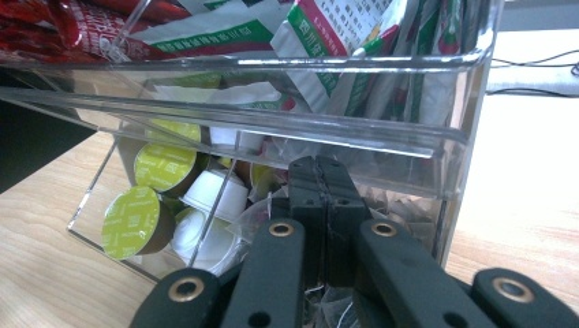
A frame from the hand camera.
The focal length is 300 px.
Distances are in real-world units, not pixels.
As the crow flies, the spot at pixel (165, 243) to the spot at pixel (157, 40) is 14.4cm.
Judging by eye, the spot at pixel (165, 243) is 21.4cm from the camera.
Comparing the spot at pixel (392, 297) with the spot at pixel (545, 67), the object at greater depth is the spot at pixel (545, 67).
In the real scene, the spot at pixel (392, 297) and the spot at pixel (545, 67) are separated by 212.8cm, point to point.
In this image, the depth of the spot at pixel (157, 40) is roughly 12.9cm.
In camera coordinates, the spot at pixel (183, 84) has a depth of 11.4cm.
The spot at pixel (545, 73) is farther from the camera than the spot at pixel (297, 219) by 146.9cm.
